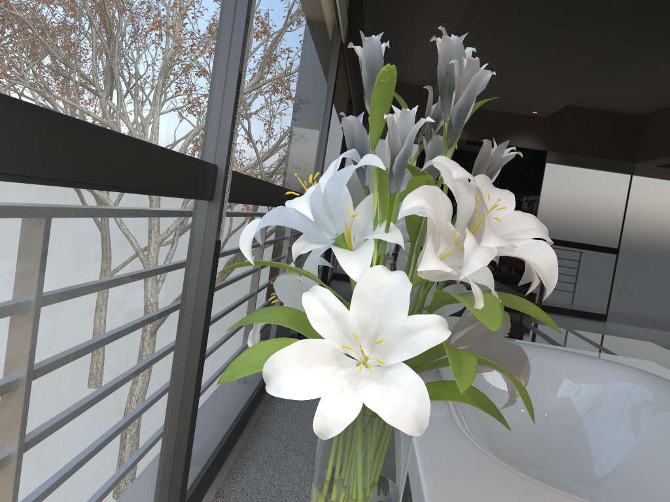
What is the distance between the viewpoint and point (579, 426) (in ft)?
8.60

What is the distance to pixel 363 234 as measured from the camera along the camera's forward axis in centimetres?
81

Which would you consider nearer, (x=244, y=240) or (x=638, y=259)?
(x=244, y=240)

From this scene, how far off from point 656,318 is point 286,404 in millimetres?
2733

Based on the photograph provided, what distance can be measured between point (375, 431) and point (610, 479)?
6.64 ft

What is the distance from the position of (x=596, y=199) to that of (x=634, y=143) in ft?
1.51

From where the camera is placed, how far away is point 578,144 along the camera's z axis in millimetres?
4015

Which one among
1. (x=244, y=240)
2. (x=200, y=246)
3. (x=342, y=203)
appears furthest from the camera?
(x=200, y=246)

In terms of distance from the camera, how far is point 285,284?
85 centimetres

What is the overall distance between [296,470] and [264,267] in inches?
69.2

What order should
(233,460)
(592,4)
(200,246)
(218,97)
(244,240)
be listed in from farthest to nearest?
(592,4)
(218,97)
(200,246)
(233,460)
(244,240)

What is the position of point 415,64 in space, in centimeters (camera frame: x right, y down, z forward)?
(56, -127, 406)

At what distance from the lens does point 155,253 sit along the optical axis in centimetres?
859

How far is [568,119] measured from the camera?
4011 mm

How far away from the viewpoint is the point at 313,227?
0.74m

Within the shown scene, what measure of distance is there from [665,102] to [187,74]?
32.2ft

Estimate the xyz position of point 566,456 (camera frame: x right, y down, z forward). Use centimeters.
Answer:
(102, 93, 256)

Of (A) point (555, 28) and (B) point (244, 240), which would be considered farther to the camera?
(A) point (555, 28)

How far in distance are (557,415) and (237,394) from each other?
1761 millimetres

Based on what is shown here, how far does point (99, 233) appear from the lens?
184cm

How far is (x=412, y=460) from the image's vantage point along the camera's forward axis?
1339mm

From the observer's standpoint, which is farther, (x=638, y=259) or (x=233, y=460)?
(x=638, y=259)

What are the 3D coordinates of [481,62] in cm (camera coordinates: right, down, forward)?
(102, -127, 403)
